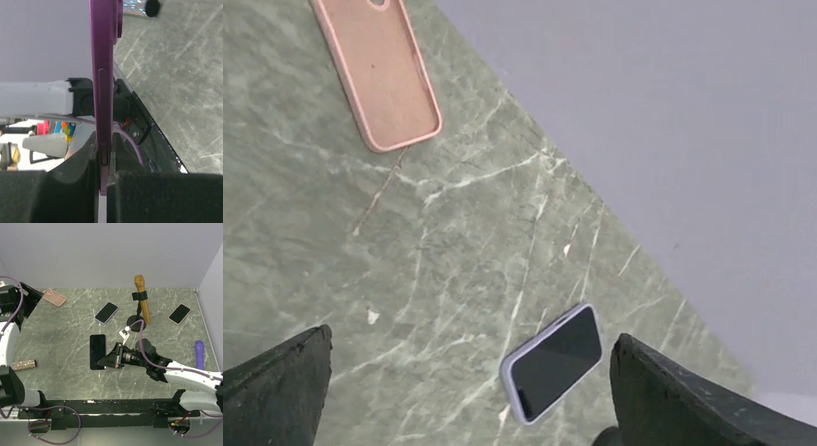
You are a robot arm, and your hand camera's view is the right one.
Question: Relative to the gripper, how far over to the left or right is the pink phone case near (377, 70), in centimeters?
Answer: left 8.9 cm

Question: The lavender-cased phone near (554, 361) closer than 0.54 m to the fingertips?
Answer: yes

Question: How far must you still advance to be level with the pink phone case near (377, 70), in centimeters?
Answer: 30.3 cm

